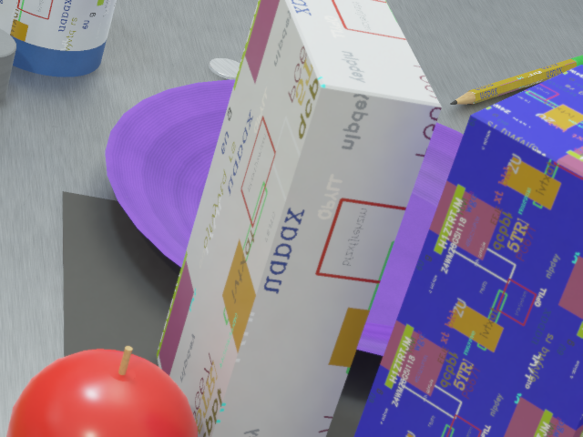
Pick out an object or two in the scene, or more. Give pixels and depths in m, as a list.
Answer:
- pencil [517,82]: 1.048 m

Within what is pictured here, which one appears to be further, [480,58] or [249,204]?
[480,58]

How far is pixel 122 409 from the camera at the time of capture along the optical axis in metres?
0.59

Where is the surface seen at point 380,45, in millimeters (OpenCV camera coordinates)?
(29, -57, 597)

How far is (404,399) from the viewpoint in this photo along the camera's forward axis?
58.6cm

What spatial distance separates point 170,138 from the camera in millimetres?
852

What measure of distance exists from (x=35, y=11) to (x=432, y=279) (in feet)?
1.26

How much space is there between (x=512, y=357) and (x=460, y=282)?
0.092 feet

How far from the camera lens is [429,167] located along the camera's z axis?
35.74 inches

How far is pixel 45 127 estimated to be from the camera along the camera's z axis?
0.86 m

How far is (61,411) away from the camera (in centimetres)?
58.6

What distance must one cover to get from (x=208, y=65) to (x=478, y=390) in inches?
17.17

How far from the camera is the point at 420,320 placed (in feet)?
1.88

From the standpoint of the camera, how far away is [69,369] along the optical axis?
0.60 metres

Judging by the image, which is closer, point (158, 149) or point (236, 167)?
point (236, 167)

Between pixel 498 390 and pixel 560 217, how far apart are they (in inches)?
2.49

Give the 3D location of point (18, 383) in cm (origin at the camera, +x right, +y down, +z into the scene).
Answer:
(-10.3, 6.2, 68.1)
